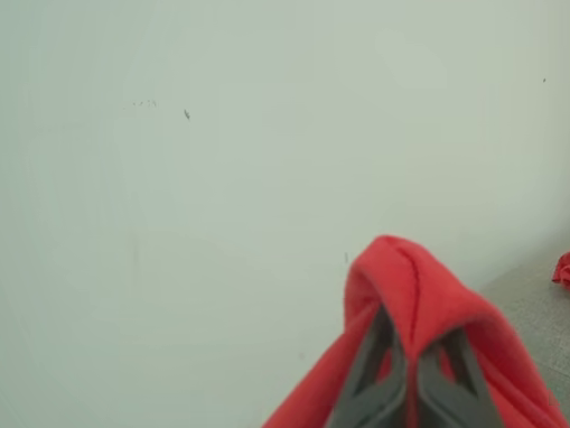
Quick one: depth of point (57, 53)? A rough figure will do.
0.51 m.
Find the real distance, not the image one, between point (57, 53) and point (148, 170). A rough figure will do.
0.12 m.
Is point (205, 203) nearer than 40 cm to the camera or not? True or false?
False.
